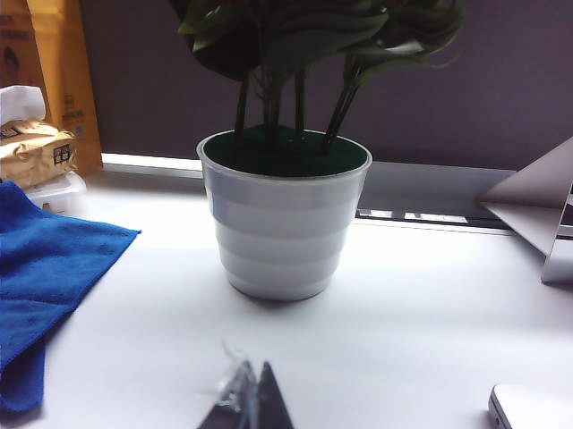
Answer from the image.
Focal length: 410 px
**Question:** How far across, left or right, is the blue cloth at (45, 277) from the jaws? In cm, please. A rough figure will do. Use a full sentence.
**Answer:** With respect to the gripper tips, the lateral displacement of the blue cloth at (45, 277) is 23 cm left.

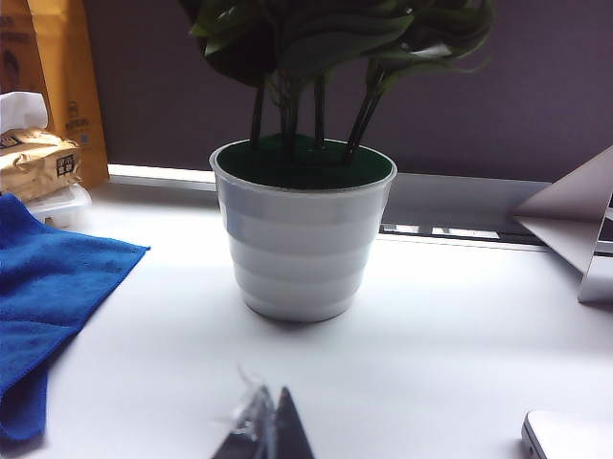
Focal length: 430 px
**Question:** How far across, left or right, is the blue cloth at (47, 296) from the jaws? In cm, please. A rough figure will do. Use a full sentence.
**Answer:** With respect to the gripper tips, the lateral displacement of the blue cloth at (47, 296) is 23 cm left.

